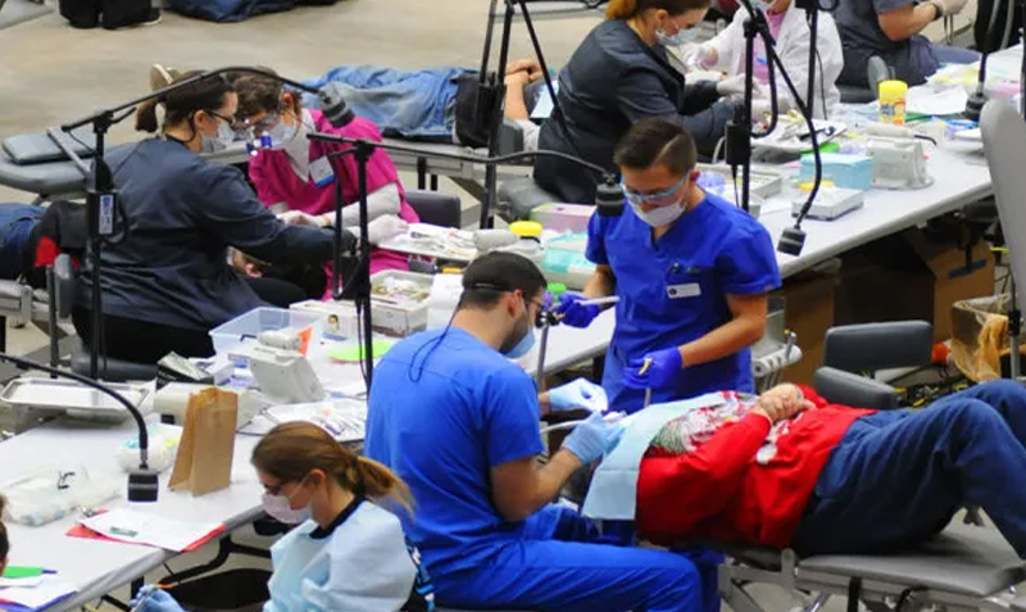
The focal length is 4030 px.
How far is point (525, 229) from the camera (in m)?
12.146
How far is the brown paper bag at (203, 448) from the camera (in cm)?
887.1
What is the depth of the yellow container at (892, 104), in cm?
1450.5
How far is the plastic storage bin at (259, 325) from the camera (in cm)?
1087.8
